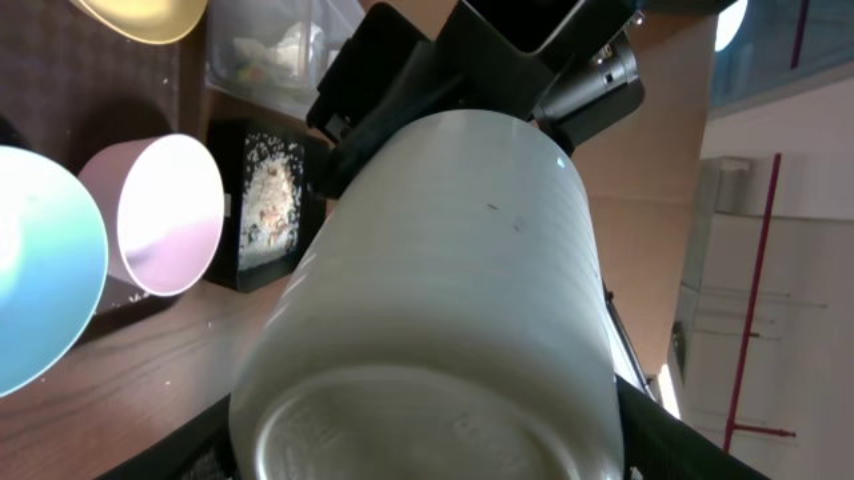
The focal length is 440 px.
Where does the small white cup at (441, 267) lie vertically with respect to the gripper's line of approach, according to the wrist camera? Measure in metres. Round it. 0.04 m up
